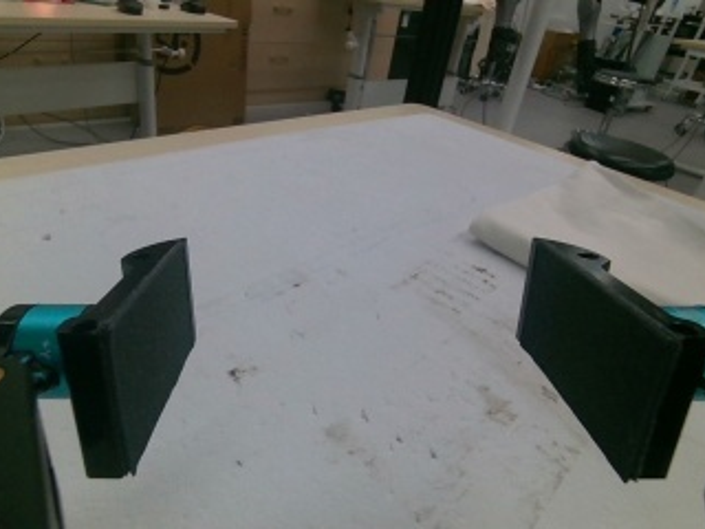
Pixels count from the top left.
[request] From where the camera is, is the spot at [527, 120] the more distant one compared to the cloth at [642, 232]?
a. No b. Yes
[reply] b.
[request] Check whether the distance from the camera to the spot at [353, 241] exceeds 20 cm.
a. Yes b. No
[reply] a.
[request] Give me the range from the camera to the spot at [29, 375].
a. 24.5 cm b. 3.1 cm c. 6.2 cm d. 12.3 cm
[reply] c.
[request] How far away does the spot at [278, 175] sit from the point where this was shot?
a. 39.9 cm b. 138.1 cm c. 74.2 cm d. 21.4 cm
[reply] a.
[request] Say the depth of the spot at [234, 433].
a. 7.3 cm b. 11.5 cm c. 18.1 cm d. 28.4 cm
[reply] c.
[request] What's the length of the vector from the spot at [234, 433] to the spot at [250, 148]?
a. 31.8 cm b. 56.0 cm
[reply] a.
